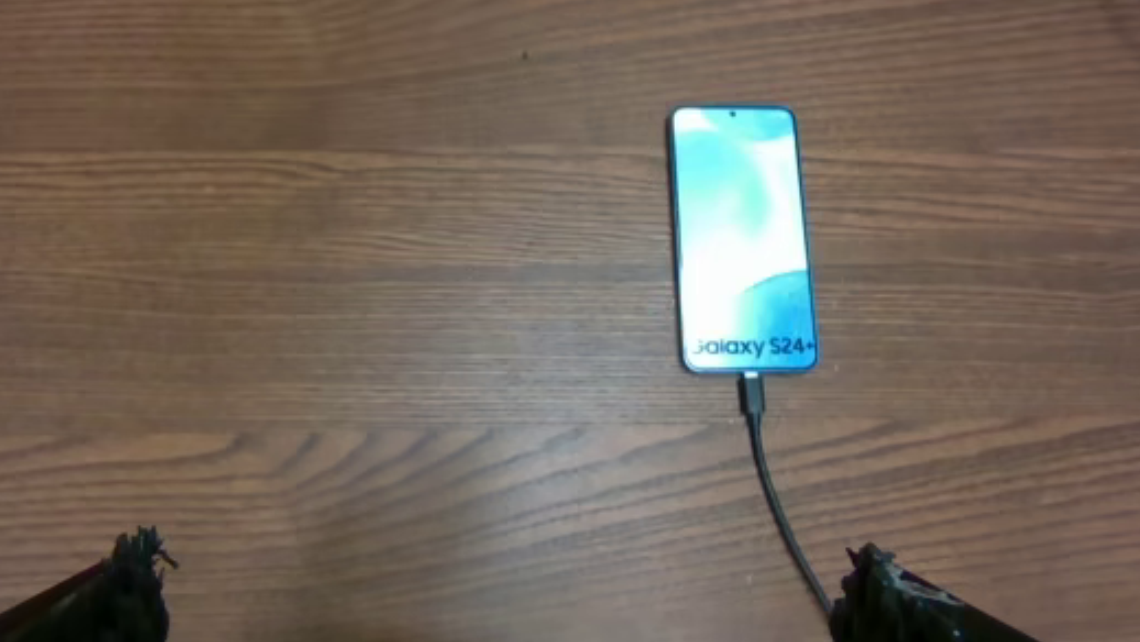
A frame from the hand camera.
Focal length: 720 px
Tell me how wide the phone is. Roughly is fine. -> approximately 7 centimeters
depth of the phone
Roughly is fine. -> approximately 39 centimeters
Estimate the physical length of the phone from the picture. Roughly is fine. -> approximately 16 centimeters
